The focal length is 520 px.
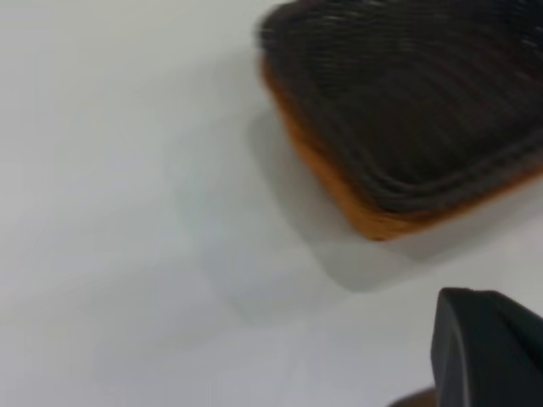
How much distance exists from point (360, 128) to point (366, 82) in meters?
0.050

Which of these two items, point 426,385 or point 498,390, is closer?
point 498,390

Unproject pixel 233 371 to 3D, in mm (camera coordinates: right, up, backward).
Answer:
(-31, -118, -378)

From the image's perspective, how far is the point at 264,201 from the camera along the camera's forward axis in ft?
1.479

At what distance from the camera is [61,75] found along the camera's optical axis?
49.9cm

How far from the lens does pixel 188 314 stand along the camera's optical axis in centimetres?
39.6

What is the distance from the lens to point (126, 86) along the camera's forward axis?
0.500m

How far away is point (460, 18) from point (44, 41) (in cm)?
40.9

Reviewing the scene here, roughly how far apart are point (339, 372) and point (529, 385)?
0.312 meters

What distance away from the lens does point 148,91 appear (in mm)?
499

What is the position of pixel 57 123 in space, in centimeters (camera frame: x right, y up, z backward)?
(-19.7, 7.8, -47.1)

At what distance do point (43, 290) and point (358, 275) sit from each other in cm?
24.5

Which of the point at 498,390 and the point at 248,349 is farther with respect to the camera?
the point at 248,349

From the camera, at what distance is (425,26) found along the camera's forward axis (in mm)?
499

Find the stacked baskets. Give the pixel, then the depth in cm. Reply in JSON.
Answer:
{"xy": [407, 111], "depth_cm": 46.6}

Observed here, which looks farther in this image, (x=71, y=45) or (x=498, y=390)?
(x=71, y=45)

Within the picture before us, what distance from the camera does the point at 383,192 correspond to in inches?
13.07

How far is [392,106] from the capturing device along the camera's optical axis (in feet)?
1.536
